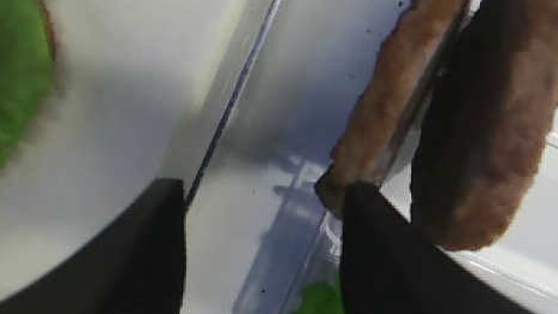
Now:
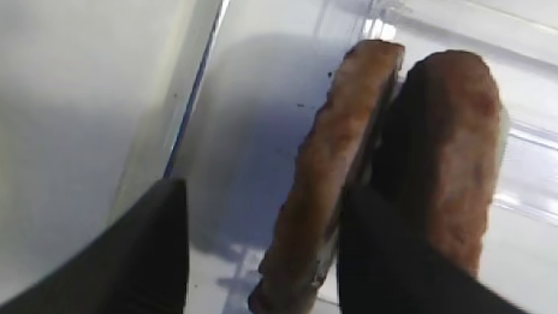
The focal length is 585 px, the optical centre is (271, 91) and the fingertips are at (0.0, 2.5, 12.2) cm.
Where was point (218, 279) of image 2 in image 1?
[274, 187]
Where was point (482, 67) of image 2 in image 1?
out of view
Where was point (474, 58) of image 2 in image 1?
out of view
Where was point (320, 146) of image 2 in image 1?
[403, 42]
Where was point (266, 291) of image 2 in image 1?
[334, 176]
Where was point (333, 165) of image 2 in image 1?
[414, 59]
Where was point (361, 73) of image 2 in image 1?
out of view
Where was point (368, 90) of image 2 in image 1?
out of view
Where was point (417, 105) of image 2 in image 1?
[492, 23]
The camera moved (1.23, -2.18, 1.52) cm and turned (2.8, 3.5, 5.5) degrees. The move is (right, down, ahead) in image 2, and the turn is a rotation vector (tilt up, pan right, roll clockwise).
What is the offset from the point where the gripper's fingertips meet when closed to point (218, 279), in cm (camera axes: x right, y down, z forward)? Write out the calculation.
Match in image 1: (274, 187)
Lens distortion: small
Corrected for the turn = (274, 187) rotated by (-2.8, -3.5, -5.5) degrees = (249, 218)
Disparity in y = 218 - 279 = -61 px
Pixels from centre = 218 - 91 = 127 px
Depth = (focal length * move down - pixels from centre * move ahead) / disparity = (585 * (-2.18) - 127 * 1.52) / (-61) = (-1275.3 - 193.04) / (-61) = -1468.34 / (-61) = 24.1 cm
Right of the camera = (x - centre x) * depth / focal length = (218 - 271) * 24.1 / 585 = -2.2 cm
Down from the camera = (y - centre y) * depth / focal length = (279 - 91) * 24.1 / 585 = 7.7 cm
From the fingertips = (right, down, depth) - fingertips = (-2.2, 7.7, 24.1) - (0.0, 2.5, 12.2) = (-2.2, 5.2, 11.9) cm
Would closing now pinch that exact spot? no
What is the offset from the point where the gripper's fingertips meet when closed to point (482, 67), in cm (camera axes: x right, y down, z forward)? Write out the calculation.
Match in image 1: out of view, so can't triangulate
Depth by eye ~ 16.0 cm
Right of the camera = (x - centre x) * depth / focal length = (482 - 271) * 16.0 / 585 = 5.8 cm
Down from the camera = (y - centre y) * depth / focal length = (67 - 91) * 16.0 / 585 = -0.7 cm
From the fingertips = (right, down, depth) - fingertips = (5.8, -0.7, 16.0) - (0.0, 2.5, 12.2) = (5.8, -3.2, 3.8) cm
Would closing now pinch that exact spot? no
